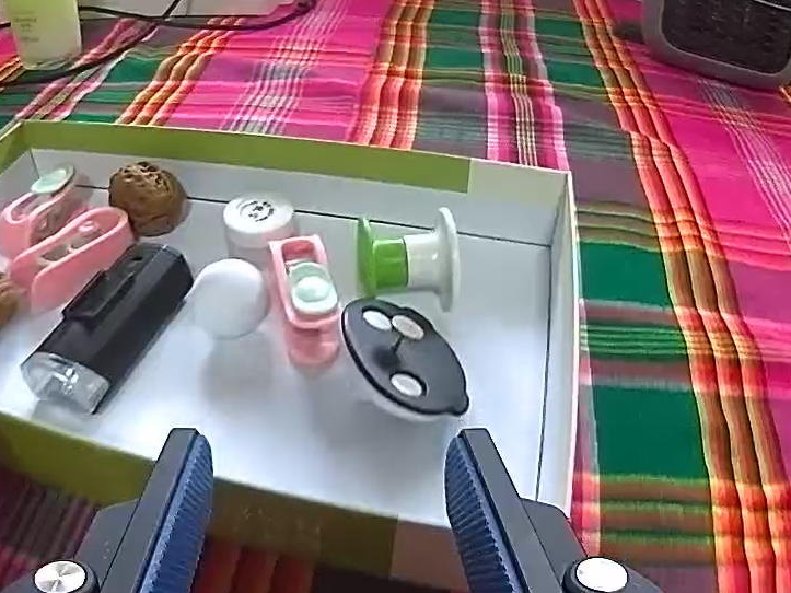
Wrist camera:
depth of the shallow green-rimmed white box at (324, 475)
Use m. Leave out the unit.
0.186
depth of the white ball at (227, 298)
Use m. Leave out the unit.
0.215
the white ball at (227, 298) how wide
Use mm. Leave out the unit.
25
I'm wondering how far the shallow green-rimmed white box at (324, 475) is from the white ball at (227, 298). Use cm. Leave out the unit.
6.5
